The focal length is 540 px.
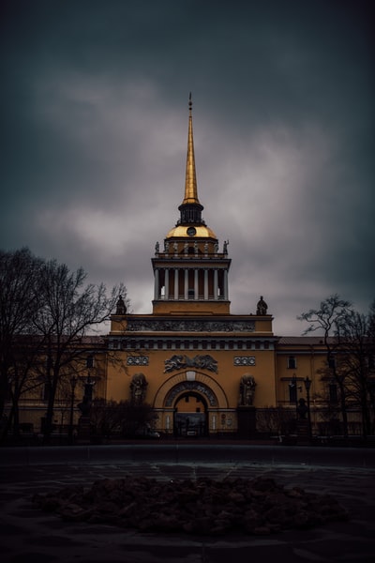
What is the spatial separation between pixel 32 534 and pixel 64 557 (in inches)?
47.9

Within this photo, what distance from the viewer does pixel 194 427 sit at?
151 feet

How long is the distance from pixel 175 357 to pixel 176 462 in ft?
91.9

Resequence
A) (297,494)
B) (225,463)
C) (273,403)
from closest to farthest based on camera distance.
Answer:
(297,494) < (225,463) < (273,403)

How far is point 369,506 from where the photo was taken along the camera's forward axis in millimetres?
8430

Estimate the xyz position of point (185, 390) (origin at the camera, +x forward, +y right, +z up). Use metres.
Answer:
(44.34, -0.19, -8.97)

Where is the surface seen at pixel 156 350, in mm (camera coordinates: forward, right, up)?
(45156, -2627, -5765)

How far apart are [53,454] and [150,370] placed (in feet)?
93.5

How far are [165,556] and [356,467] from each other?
12164 millimetres

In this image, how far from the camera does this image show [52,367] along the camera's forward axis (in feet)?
93.7

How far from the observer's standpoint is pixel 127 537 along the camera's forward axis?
20.0 ft

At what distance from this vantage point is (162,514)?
259 inches

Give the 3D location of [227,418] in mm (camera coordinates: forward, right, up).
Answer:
(43312, 3197, -10946)

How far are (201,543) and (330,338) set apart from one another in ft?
179

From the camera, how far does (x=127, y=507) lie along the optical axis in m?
7.00

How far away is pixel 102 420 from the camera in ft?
119

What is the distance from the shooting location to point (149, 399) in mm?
43688

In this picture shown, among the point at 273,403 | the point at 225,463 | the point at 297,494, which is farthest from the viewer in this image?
the point at 273,403

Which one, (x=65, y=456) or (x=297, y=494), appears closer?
(x=297, y=494)

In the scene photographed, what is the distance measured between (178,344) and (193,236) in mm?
12397

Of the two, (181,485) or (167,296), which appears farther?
(167,296)

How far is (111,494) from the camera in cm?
768

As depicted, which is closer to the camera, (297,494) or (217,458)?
(297,494)
